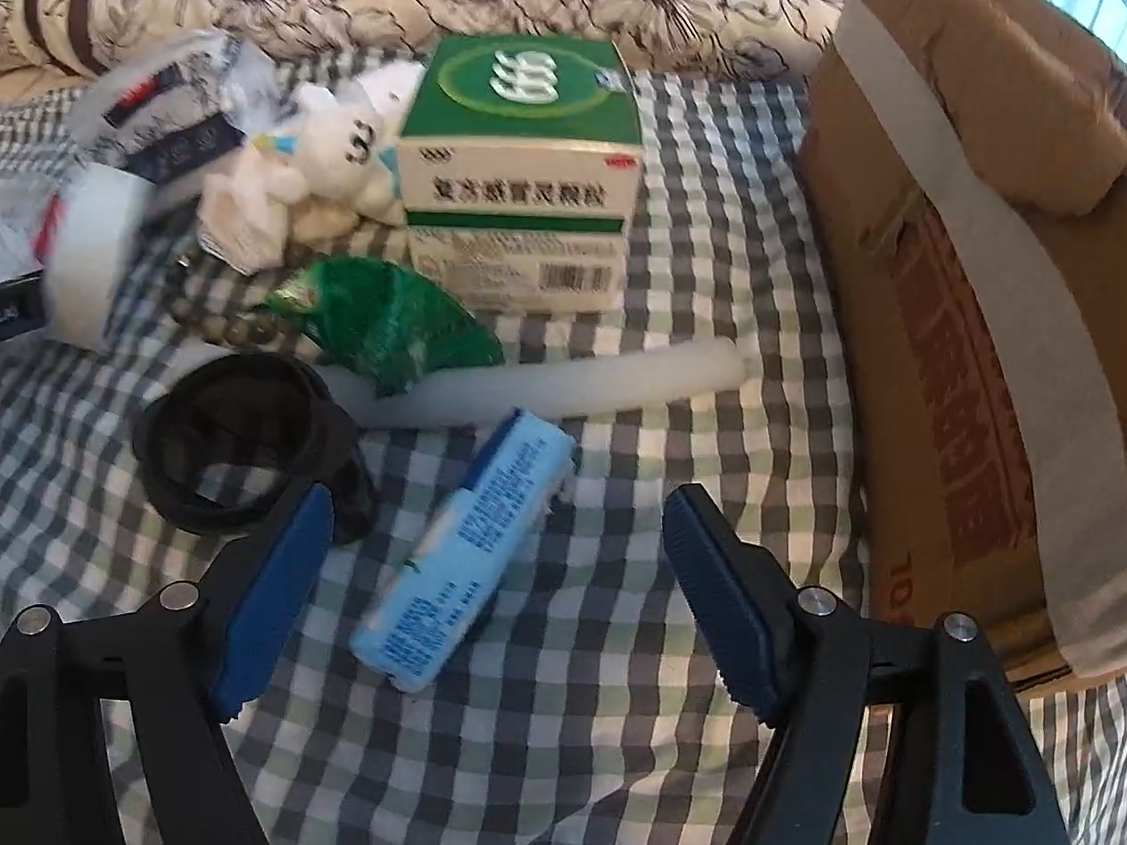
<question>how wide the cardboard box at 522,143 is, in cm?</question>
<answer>I'd put it at 7.4 cm.</answer>
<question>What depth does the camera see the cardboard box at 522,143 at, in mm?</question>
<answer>Roughly 155 mm.</answer>
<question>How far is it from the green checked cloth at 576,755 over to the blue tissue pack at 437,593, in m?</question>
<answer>Looks like 0.072 m.</answer>
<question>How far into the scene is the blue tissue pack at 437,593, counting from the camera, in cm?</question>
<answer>I'd say 11.0 cm.</answer>
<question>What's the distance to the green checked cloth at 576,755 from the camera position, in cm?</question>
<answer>That's 12.2 cm.</answer>
